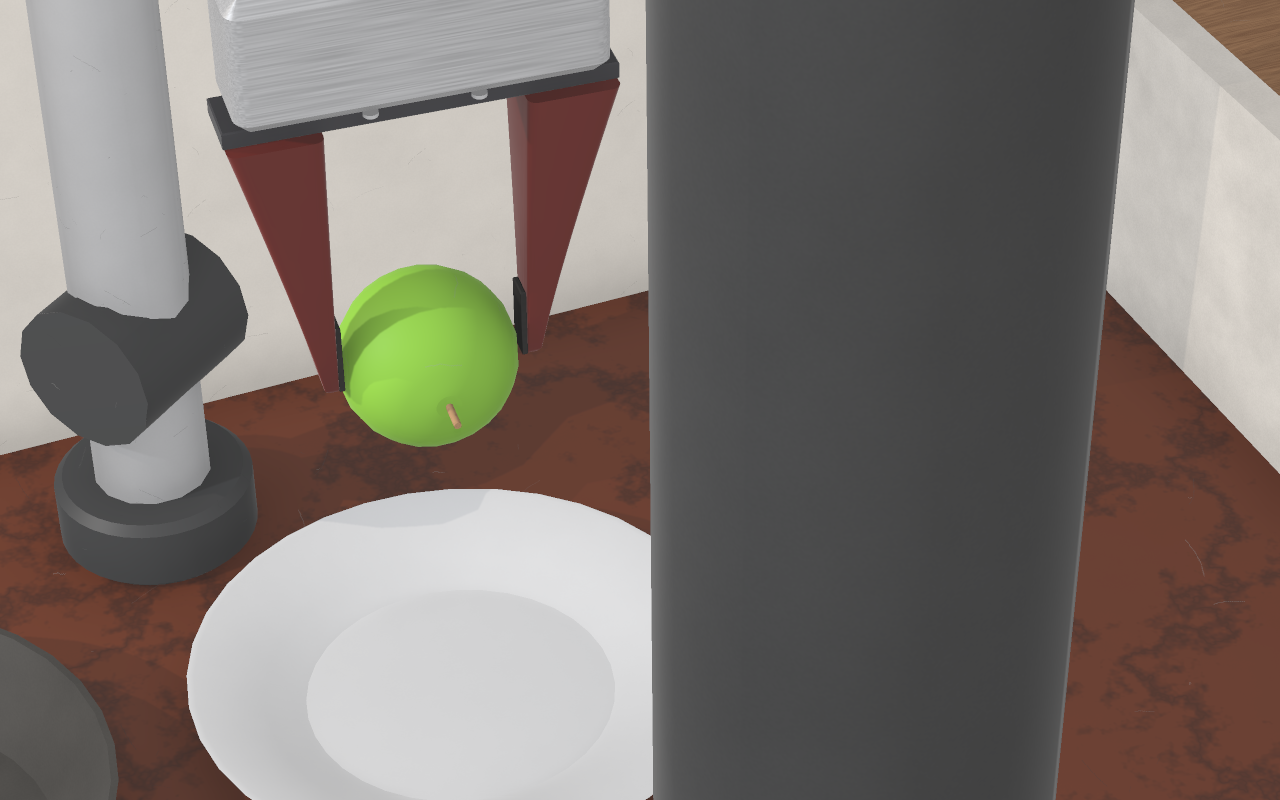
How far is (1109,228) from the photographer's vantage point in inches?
19.94

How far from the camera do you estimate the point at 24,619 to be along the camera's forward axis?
1366 millimetres

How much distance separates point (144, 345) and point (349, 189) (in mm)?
178

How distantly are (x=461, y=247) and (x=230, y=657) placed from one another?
0.271m

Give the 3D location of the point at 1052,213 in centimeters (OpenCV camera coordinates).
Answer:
(6.4, -2.9, 48.1)

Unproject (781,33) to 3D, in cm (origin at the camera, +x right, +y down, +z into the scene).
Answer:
(2.1, -5.5, 45.9)

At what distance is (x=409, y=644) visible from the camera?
1345mm

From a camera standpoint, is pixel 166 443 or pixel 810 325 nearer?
pixel 810 325

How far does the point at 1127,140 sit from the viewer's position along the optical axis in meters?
1.500

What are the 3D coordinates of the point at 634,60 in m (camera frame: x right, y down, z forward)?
(-0.003, -0.163, 1.476)

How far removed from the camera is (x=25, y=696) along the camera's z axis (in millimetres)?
1286

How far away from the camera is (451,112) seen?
4.758 ft

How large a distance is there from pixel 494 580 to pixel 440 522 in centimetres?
3.9

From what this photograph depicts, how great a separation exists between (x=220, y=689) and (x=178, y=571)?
91 mm

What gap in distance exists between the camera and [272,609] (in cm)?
134.9

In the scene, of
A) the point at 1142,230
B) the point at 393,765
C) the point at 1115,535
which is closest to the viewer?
the point at 393,765

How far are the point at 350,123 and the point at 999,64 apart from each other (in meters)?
0.491

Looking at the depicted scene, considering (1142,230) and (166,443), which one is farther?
(1142,230)

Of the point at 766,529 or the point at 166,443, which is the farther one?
the point at 166,443

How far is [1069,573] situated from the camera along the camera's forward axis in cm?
54.2

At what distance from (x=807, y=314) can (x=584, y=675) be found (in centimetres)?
85.4

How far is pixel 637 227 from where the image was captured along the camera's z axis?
1.535 metres

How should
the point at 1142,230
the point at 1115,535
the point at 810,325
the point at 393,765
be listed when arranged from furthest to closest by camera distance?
1. the point at 1142,230
2. the point at 1115,535
3. the point at 393,765
4. the point at 810,325
